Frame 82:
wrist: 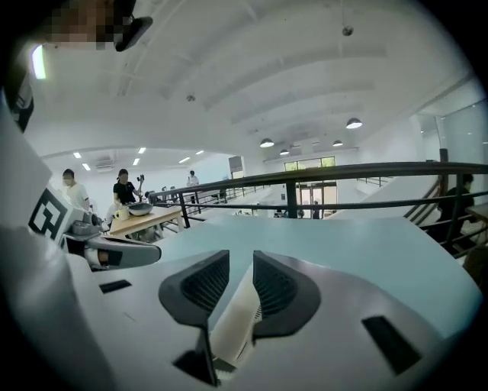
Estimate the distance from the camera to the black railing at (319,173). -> 0.57 m
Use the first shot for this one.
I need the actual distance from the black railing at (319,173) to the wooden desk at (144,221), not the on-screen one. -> 1.52 m
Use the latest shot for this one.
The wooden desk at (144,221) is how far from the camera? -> 0.92 m
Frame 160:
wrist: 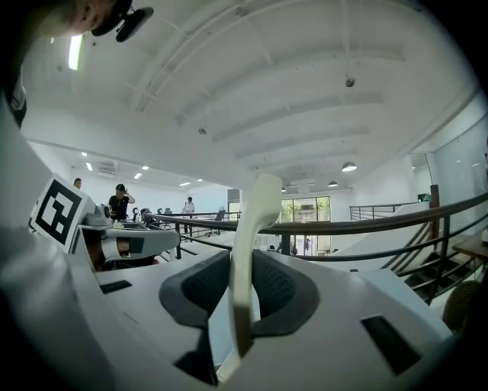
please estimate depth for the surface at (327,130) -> 3.13 m
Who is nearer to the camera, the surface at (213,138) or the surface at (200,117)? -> The surface at (200,117)
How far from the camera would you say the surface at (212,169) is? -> 4.40 m
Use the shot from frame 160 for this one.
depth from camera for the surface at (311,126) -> 3.14 m
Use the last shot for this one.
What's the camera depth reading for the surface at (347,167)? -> 2.90 m
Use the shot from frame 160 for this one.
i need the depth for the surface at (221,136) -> 3.89 m
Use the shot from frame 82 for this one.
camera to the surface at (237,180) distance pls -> 0.88 m
